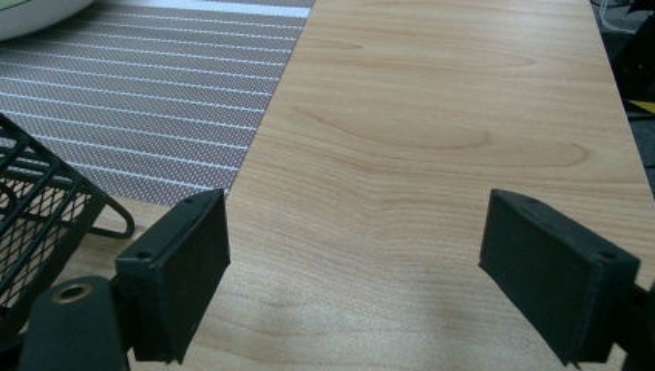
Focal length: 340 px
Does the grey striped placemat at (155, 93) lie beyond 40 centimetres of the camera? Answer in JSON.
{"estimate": false}
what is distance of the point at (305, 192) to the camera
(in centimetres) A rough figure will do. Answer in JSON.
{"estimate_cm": 15}
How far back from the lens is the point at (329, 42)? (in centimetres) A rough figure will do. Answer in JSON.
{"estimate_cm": 21}
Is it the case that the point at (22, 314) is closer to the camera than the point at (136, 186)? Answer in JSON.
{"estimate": true}
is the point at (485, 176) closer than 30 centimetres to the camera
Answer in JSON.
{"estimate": true}
